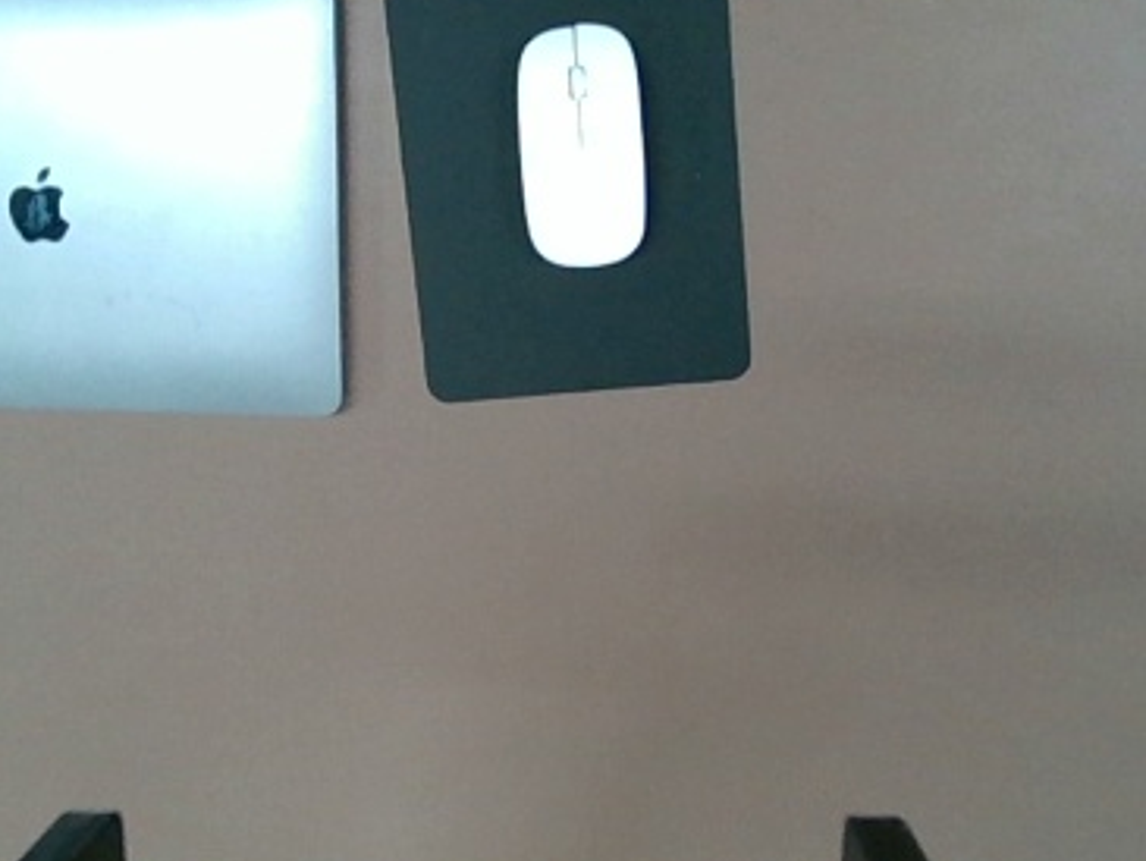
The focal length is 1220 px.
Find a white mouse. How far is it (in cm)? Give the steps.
Pixel: (582, 73)
Edge pixels: (573, 26), (590, 265)
Size in pixels = √((590 - 573)² + (265 - 26)²) = 240 px
Physical size ≈ 11.3 cm
Depth = focal length × physical size / size in pixels = 1220 × 11.3 / 240 = 57.4 cm
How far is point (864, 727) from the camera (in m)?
0.65
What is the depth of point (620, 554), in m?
0.64
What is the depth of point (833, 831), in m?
0.66
